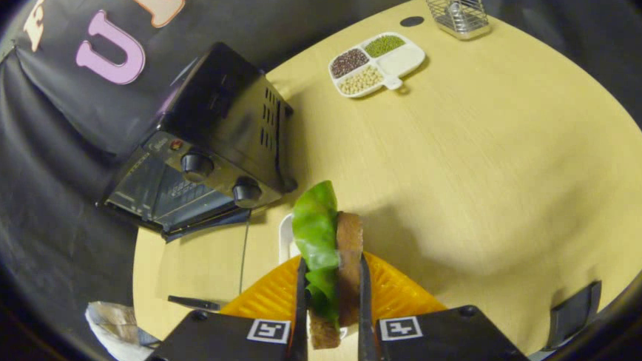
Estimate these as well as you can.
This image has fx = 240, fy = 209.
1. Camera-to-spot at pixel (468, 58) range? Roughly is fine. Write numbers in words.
Twenty-six centimetres
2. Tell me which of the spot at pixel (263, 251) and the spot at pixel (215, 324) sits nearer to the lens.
The spot at pixel (215, 324)
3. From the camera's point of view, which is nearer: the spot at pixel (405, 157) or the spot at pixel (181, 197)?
The spot at pixel (405, 157)
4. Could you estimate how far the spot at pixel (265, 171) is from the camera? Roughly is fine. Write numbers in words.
Twenty-nine centimetres
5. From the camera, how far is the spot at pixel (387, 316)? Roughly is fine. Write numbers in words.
Eight centimetres
